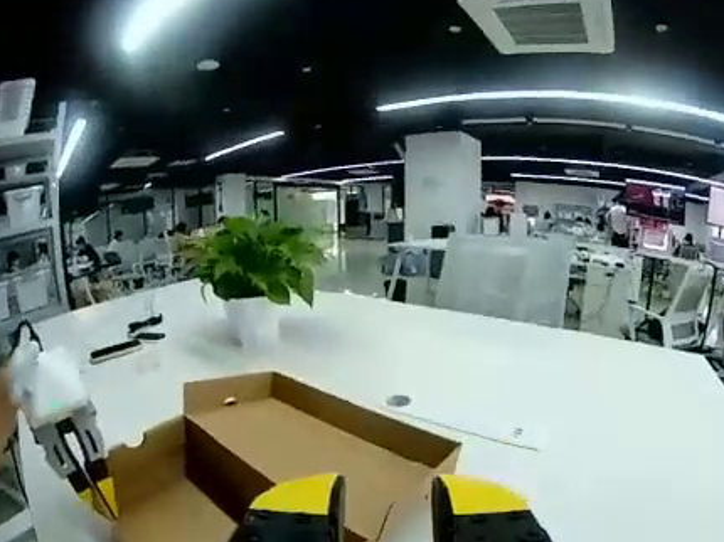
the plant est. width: 18 cm
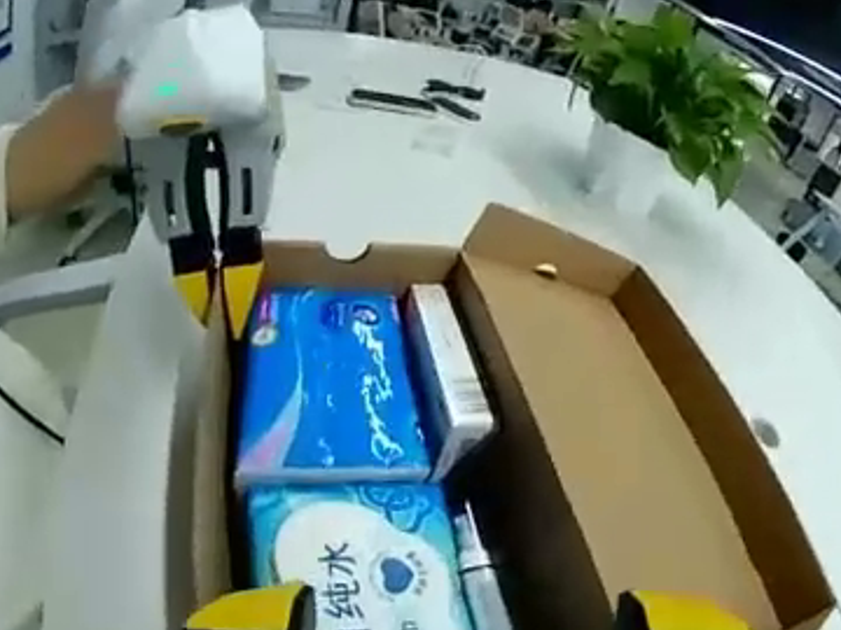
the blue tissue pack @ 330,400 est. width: 9 cm
